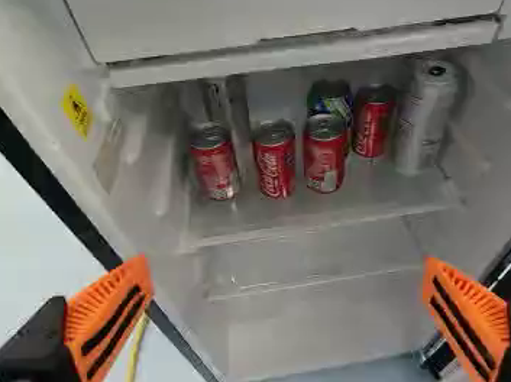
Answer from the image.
Input: Which side of the dark can at <324, 129> would I tap, right or left as seen in the image, to move it closer to the tall silver can at <427, 100>?
Output: left
Input: If the column index for the tall silver can at <427, 100> were accidentally copied from the dark can at <324, 129>, would it be too small or too large, with columns numbered left to right?
Output: too small
